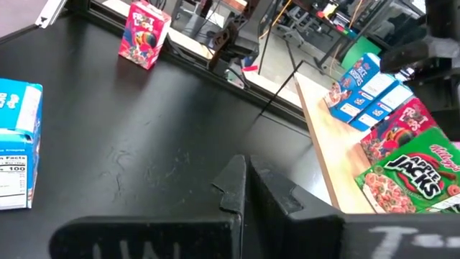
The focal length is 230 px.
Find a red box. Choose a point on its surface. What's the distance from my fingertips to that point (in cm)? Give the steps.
Where the fingertips would meet: pixel (251, 167), depth ≈ 10.9 cm
Red box: pixel (147, 21), depth ≈ 46.3 cm
Ahead = object depth − fingertip depth = 46.3 − 10.9 = 35.4 cm
Right of the fingertips ≈ -17.2 cm
Down from the fingertips ≈ -23.0 cm
Distance = √(ahead² + right² + down²) = √(35.4² + (-17.2)² + (-23.0)²) = 45.6 cm
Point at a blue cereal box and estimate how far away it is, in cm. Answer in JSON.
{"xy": [19, 93], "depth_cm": 20.9}
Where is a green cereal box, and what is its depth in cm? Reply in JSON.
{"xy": [407, 184], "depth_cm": 29.4}
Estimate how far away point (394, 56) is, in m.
0.232
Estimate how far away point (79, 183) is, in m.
0.300
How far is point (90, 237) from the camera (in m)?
0.034
